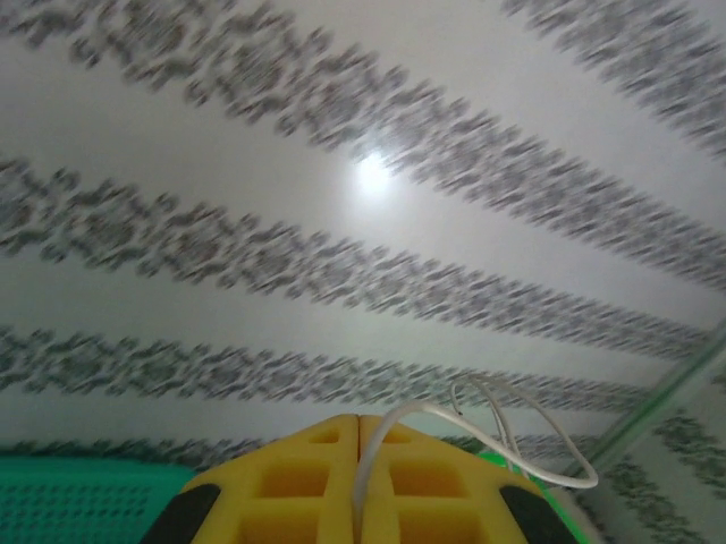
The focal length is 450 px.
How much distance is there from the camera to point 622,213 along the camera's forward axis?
47.6 cm

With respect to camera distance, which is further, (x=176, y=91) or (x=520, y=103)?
(x=520, y=103)

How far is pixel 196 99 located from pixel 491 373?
1.565 feet

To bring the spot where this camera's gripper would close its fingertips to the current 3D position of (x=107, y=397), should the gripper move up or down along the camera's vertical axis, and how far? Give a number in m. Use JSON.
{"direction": "down", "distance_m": 0.073}

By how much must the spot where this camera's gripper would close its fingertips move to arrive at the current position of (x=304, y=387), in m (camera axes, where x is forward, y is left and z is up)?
(0.379, 0.055, -0.084)

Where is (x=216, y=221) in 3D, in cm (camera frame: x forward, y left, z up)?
(32.7, 10.2, 4.0)

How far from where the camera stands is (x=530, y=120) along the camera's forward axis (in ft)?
1.201

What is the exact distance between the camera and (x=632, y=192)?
46.0cm

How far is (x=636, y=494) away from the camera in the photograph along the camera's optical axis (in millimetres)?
796

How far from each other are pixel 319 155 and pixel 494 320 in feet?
0.984

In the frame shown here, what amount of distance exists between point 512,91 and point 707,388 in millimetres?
689

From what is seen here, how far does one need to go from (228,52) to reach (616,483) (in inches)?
37.60

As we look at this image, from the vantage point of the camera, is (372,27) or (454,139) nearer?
(372,27)

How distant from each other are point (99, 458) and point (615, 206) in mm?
581

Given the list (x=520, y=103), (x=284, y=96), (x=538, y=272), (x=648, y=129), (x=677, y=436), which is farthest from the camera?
(x=677, y=436)

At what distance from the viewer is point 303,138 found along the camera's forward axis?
31.2cm

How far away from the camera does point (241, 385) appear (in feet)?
1.440

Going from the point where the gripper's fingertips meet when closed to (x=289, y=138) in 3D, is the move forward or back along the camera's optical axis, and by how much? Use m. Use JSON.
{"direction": "forward", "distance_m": 0.215}

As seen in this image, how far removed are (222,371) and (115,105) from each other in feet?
0.813

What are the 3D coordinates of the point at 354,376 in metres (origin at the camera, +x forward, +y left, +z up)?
(0.491, 0.001, -0.111)

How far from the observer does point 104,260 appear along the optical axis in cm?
31.5

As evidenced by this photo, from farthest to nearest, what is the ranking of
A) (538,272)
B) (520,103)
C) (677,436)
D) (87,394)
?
1. (677,436)
2. (538,272)
3. (87,394)
4. (520,103)

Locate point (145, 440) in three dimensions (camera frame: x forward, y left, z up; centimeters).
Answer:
(43.9, 20.8, -16.3)

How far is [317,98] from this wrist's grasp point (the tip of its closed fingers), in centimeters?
25.7

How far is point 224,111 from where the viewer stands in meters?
0.283

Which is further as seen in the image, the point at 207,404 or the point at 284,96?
the point at 207,404

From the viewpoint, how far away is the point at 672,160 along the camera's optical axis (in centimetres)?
45.0
